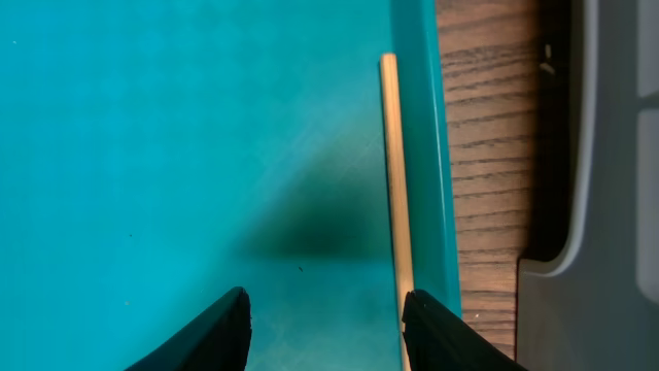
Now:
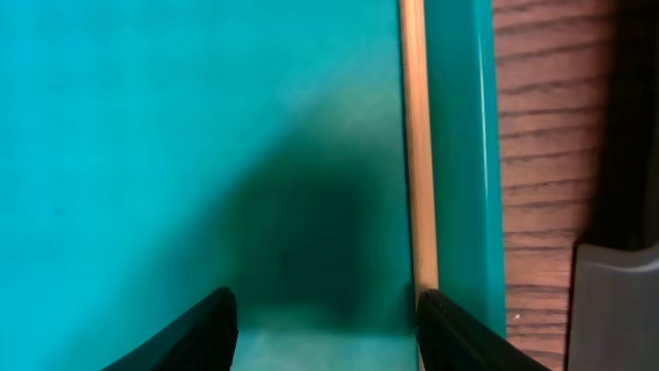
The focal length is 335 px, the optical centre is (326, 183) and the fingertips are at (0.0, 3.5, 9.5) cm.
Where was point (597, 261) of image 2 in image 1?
[530, 271]
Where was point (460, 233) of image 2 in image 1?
[428, 250]
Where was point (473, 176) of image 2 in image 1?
[435, 208]
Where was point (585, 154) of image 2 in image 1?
[523, 191]
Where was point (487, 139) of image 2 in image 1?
[443, 178]
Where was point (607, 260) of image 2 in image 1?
[535, 269]
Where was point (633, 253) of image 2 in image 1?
[549, 262]
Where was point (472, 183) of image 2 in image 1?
[434, 213]
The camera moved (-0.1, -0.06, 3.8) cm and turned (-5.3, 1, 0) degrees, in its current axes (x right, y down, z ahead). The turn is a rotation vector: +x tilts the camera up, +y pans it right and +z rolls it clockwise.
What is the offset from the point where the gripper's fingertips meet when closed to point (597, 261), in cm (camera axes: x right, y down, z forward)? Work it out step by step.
Same point in image 1: (530, 271)
Lens distortion: small
With the camera's turn undone = (530, 271) rotated by (5.3, -1, 0) degrees = (518, 238)
Parallax in x = 518 - 597 = -79 px
Pixels from centre = 518 - 326 = 192 px
Depth = (focal length · move right - pixels from centre · move ahead) / parallax = (335 · (-0.1) - 192 · 3.8) / (-79) = (-33.5 - 729.6) / (-79) = -763.1 / (-79) = 9.7 cm
Right of the camera = (x - centre x) · depth / focal length = (597 - 326) · 9.7 / 335 = 7.8 cm
Down from the camera = (y - centre y) · depth / focal length = (261 - 183) · 9.7 / 335 = 2.3 cm
From the fingertips = (right, down, depth) - fingertips = (7.8, 2.3, 9.7) - (0.0, 3.5, 9.5) = (7.8, -1.2, 0.2) cm
Is that point where the fingertips would close? no
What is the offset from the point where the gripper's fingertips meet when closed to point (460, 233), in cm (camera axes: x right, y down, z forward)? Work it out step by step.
Same point in image 1: (428, 250)
Lens distortion: small
With the camera's turn undone = (428, 250) rotated by (5.3, -1, 0) degrees = (420, 218)
Parallax in x = 420 - 460 = -40 px
Pixels from centre = 420 - 326 = 94 px
Depth = (focal length · move right - pixels from centre · move ahead) / parallax = (335 · (-0.1) - 94 · 3.8) / (-40) = (-33.5 - 357.2) / (-40) = -390.7 / (-40) = 9.8 cm
Right of the camera = (x - centre x) · depth / focal length = (460 - 326) · 9.8 / 335 = 3.9 cm
Down from the camera = (y - centre y) · depth / focal length = (233 - 183) · 9.8 / 335 = 1.5 cm
From the fingertips = (right, down, depth) - fingertips = (3.9, 1.5, 9.8) - (0.0, 3.5, 9.5) = (3.9, -2.0, 0.3) cm
Is that point where the fingertips would close? maybe
